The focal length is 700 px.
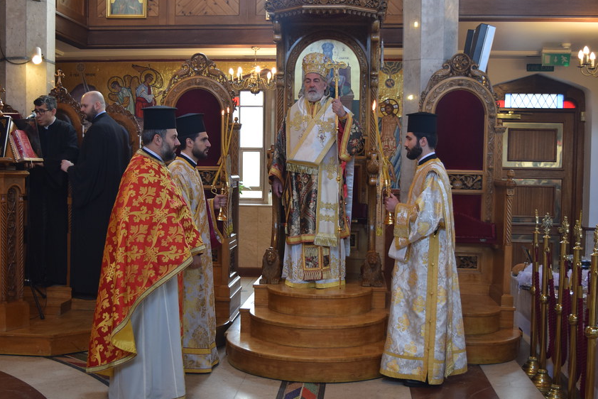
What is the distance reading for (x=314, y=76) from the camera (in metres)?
5.80

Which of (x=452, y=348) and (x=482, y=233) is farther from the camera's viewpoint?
(x=482, y=233)

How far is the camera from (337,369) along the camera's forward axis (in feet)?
16.9

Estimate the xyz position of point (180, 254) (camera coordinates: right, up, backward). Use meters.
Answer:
(-0.73, -0.34, -4.24)

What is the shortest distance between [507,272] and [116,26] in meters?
7.10

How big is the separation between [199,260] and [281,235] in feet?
6.26

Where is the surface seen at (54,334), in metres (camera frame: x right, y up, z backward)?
(-1.98, -1.10, -5.59)

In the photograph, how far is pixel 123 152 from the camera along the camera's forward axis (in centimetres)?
656

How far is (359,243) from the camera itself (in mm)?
6633

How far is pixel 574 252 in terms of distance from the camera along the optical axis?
4517 millimetres

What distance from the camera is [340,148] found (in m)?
5.83

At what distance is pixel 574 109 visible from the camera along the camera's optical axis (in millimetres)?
11781

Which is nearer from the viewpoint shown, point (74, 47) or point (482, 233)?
point (482, 233)

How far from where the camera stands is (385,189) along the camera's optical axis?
5521 mm

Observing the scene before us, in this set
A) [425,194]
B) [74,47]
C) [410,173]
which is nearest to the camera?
[425,194]

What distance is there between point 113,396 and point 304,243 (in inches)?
84.0

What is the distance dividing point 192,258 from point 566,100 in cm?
920

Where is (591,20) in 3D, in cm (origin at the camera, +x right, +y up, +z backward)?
(388, 238, -937)

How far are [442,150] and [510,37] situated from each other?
4213mm

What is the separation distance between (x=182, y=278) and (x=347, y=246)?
1.71m

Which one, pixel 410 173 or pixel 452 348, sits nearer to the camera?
pixel 452 348

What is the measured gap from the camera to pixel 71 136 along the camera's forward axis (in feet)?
21.9

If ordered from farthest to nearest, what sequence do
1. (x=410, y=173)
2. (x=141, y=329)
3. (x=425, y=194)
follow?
(x=410, y=173)
(x=425, y=194)
(x=141, y=329)
